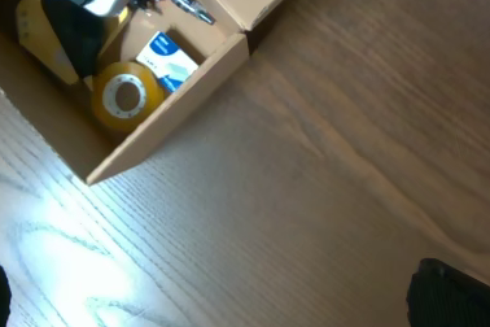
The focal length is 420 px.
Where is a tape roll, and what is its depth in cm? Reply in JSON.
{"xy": [123, 74], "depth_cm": 33.1}
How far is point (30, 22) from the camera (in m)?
0.34
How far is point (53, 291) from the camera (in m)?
0.38
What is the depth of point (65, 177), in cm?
36.7
